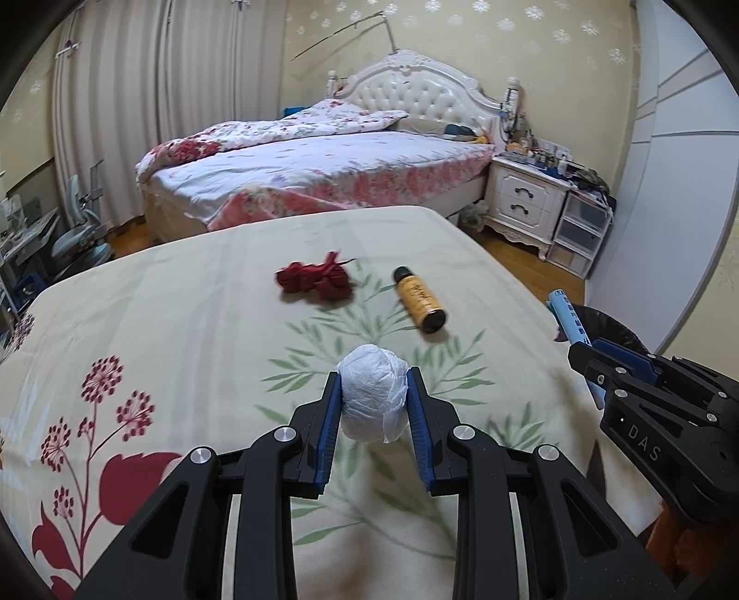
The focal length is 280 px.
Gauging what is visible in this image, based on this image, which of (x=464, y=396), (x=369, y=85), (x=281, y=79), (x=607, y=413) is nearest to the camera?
(x=607, y=413)

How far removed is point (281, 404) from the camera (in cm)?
17.1

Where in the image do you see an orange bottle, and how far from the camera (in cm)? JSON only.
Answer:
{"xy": [420, 300], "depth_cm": 22.5}

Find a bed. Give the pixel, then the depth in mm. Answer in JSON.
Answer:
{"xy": [323, 161], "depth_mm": 747}

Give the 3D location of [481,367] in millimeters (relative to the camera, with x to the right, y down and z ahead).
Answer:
(81, 43, 200)

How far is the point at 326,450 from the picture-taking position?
0.075 metres

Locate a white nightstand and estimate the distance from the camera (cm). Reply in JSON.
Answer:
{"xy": [527, 198], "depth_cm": 149.6}

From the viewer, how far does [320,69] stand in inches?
86.65

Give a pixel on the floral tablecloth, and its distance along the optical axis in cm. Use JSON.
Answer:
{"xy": [184, 333], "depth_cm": 20.9}

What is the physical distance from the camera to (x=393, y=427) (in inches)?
4.41

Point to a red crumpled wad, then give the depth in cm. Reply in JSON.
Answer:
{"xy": [317, 279], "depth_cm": 24.0}

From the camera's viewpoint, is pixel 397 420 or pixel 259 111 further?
pixel 259 111

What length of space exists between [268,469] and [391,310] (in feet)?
0.638

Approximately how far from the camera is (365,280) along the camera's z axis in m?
0.276

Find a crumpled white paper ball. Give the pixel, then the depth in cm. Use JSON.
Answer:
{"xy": [372, 396], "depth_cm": 11.0}

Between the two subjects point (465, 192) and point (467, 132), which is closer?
point (465, 192)

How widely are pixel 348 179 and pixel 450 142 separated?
1.130 meters

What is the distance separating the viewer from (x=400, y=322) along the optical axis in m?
0.235

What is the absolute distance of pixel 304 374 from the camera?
190 mm

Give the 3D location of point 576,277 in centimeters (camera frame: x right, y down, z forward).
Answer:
(134.2, -21.8, 152.6)

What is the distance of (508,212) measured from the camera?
1.622 meters

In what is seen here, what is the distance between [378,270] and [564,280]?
5.540 feet

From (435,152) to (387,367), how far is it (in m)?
1.288
